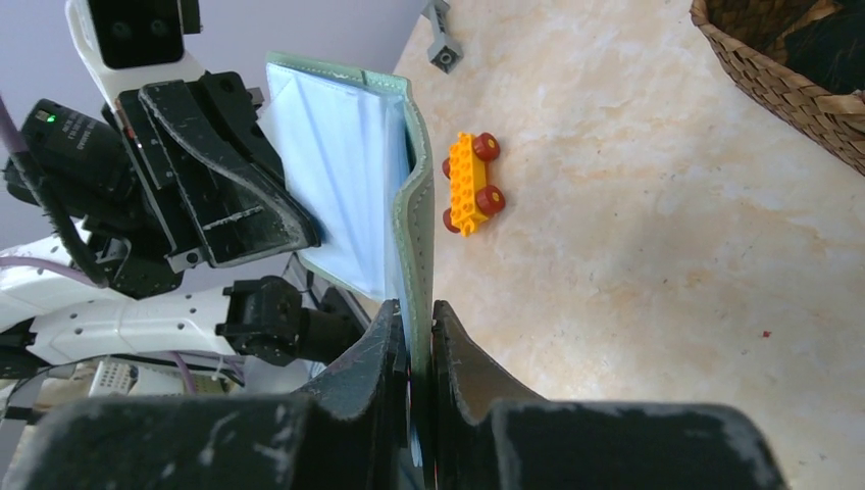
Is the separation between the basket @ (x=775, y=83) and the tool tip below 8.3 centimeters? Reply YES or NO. NO
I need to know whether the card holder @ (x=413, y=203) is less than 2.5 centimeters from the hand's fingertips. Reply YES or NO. NO
